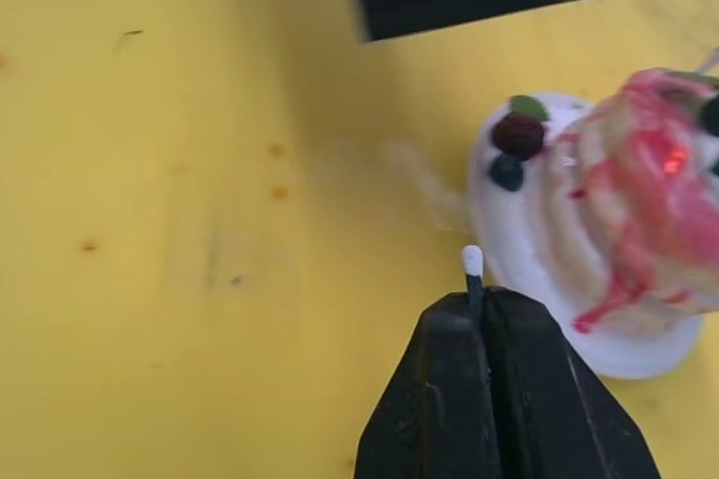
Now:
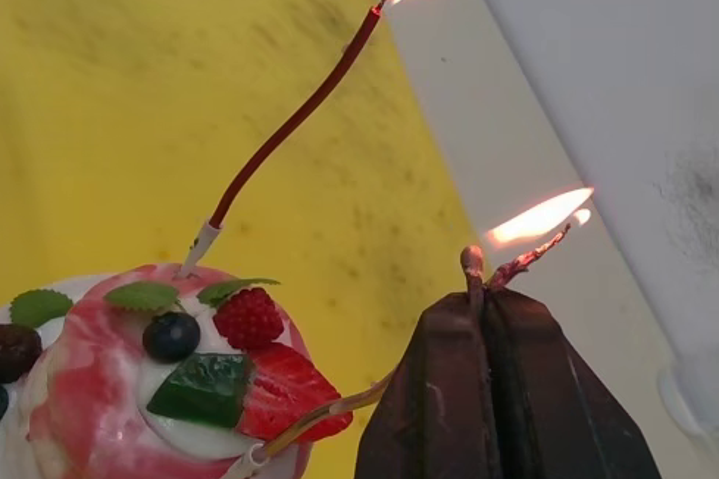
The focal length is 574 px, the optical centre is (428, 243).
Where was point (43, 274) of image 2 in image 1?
[514, 88]
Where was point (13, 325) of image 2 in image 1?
[524, 115]
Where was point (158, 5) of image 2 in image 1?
out of view
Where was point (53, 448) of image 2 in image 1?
[610, 199]
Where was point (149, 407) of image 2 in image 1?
[715, 170]
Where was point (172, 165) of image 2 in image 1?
[583, 18]
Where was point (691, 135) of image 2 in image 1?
out of view
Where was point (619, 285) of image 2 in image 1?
out of view
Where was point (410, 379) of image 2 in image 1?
on the gripper
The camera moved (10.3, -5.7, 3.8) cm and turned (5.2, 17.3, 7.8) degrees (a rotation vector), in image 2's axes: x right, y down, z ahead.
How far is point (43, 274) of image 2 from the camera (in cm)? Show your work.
Match in image 1: (514, 88)
Lens distortion: small
Corrected for the turn = (514, 88) rotated by (-5.2, -17.3, -7.8) degrees = (322, 144)
Shift in x = 322 - 43 = 279 px
Pixels from centre = 322 - 428 = -106 px
Depth = (focal length · move right - pixels from centre · move ahead) / shift = (574 · 10.3 - (-106) · 3.8) / 279 = (5912.2 - (-402.8)) / 279 = 6315 / 279 = 22.6 cm
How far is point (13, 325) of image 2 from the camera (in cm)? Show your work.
Match in image 1: (524, 115)
Lens distortion: too large to triangulate
Depth ≈ 19.0 cm
